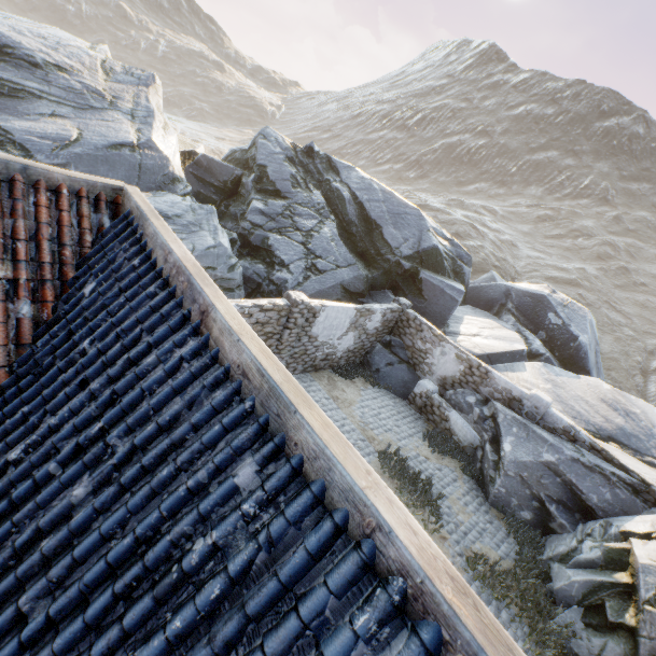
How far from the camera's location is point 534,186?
224ft

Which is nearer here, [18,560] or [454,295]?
[18,560]

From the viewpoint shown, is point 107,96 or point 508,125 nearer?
point 107,96

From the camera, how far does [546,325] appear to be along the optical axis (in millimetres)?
19515

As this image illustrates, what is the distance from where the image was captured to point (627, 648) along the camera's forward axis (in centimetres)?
727

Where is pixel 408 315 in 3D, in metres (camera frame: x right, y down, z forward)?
(3.51, -0.56, 14.88)

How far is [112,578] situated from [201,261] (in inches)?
456

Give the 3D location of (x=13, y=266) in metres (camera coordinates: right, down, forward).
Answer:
(-3.17, -0.62, 3.53)

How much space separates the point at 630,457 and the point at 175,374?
16.5m

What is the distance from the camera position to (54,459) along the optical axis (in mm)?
2543

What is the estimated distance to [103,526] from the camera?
2.11 metres

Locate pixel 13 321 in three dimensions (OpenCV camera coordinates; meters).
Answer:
(-3.10, -0.06, 3.46)

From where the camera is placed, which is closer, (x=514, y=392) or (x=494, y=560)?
(x=494, y=560)

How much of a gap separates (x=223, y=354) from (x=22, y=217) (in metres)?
2.96

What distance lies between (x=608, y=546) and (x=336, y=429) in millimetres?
11088

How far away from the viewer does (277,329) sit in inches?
431

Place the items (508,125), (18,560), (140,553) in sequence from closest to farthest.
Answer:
1. (140,553)
2. (18,560)
3. (508,125)

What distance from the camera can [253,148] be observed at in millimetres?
19311

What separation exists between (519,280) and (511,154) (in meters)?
50.5

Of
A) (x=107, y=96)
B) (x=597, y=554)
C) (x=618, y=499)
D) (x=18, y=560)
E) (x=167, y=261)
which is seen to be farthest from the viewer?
(x=107, y=96)

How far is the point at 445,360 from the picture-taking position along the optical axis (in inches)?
549

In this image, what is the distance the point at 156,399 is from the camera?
250cm

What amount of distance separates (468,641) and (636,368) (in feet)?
128
